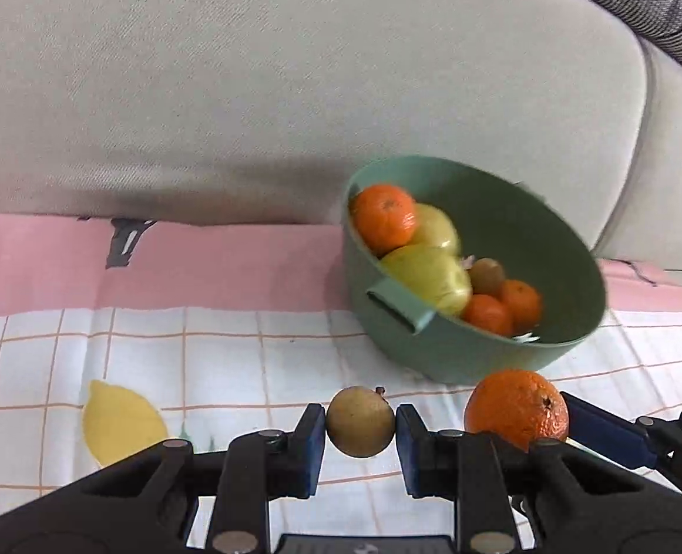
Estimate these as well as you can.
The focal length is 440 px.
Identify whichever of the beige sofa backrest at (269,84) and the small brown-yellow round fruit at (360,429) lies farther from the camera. The beige sofa backrest.
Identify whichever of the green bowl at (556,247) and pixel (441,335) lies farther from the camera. The green bowl at (556,247).
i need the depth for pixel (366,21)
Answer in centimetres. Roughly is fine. 31 cm.
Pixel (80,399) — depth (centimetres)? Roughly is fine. 21 cm.
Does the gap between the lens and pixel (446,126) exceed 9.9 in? Yep.
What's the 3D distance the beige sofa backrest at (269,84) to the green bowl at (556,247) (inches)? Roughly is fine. 10 in.
